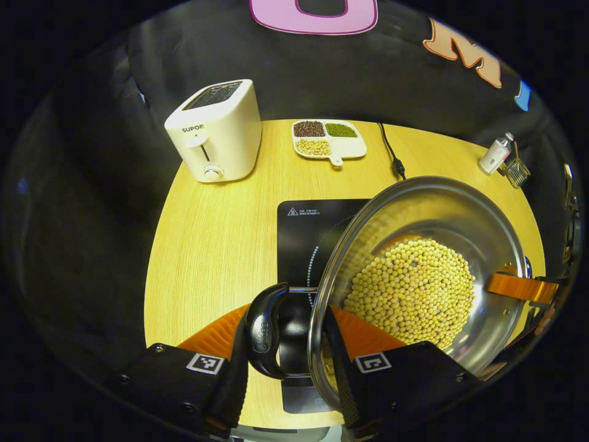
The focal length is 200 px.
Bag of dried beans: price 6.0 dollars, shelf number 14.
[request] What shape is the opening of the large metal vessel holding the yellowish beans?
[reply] Its opening is round.
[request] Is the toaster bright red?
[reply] No, it's white.
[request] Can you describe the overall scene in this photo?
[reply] A gripper holds a shiny metal pot containing yellowish beans over a black cooktop on a light wooden table. A white toaster and a small divided dish of beans sit toward the back of the table. Dark material surrounds the table, with colorful letters on it at the top.
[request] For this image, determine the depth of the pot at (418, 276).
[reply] 180 millimeters.
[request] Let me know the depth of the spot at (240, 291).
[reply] 246 millimeters.
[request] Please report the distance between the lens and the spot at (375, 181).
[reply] 345 millimeters.
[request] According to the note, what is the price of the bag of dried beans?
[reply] 6.0 dollars
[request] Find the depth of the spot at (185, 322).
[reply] 217 millimeters.
